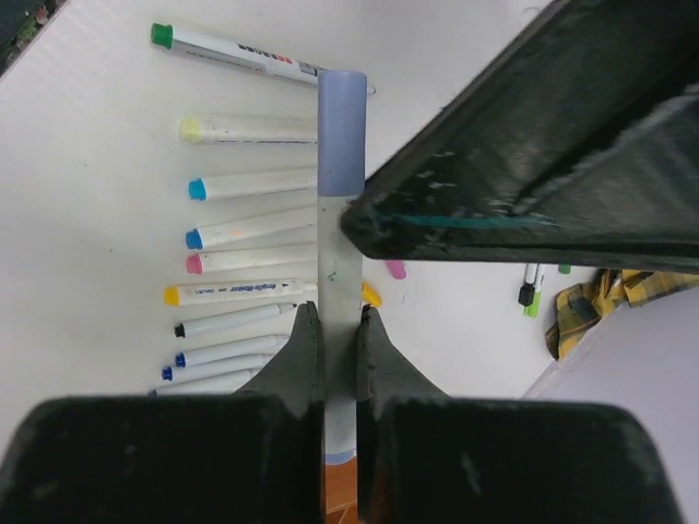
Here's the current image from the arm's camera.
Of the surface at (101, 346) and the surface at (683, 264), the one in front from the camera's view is the surface at (683, 264).
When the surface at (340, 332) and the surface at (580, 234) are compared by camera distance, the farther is the surface at (340, 332).
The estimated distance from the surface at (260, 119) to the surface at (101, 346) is 17 cm.
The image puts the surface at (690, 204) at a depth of 8 cm.
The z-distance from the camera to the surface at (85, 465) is 3 cm.
